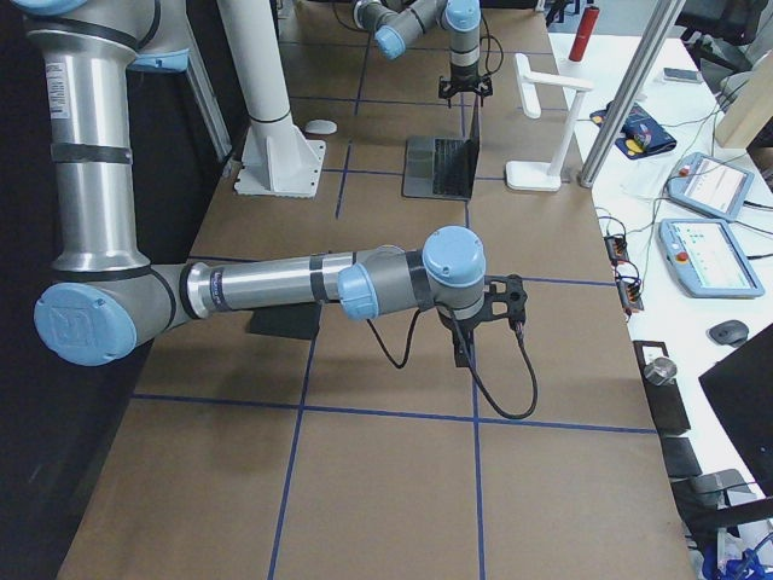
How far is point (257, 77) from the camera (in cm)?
116.7
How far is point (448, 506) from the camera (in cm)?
90.7
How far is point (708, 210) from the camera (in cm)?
149.8
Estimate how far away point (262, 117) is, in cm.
126.7
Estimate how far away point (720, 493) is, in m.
0.996
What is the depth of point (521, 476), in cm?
93.7
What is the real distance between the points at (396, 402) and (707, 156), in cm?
155.8
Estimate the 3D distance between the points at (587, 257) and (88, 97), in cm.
119.5
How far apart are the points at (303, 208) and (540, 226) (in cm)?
72.5
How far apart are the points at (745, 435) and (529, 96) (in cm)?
89.9
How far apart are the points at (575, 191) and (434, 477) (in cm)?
99.2
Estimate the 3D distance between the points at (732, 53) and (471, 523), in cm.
418.6
